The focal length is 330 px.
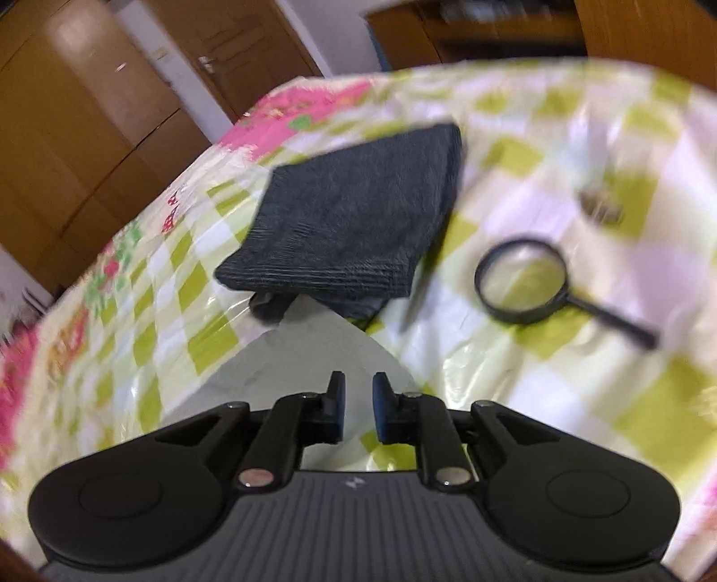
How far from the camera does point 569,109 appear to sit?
0.846 feet

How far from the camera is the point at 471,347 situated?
0.20 m

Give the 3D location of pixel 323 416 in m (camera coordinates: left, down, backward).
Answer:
(0.008, 0.033, -0.092)

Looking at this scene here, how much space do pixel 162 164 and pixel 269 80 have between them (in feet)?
4.17

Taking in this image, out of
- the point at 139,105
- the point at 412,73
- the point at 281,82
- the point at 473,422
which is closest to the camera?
the point at 473,422

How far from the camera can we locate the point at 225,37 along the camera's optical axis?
2.02m

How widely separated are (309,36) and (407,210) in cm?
316.3

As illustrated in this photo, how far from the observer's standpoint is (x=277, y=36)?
2.23 metres

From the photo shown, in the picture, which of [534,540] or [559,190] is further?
[559,190]

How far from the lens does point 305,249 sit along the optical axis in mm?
270

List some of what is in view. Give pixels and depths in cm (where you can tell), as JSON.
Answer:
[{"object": "magnifying glass", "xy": [521, 281]}, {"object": "checkered bedspread", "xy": [559, 381], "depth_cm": 15.0}, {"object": "dark folded garment", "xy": [353, 224], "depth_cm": 28.4}]

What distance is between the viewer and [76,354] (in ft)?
1.83

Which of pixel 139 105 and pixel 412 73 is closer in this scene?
pixel 412 73

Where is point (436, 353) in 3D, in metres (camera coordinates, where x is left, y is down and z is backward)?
(-0.054, 0.035, -0.210)

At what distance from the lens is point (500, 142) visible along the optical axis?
283 mm

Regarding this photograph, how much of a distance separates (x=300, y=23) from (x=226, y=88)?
93.1 centimetres

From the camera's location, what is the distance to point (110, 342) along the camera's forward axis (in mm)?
477

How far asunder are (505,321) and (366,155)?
0.25 m
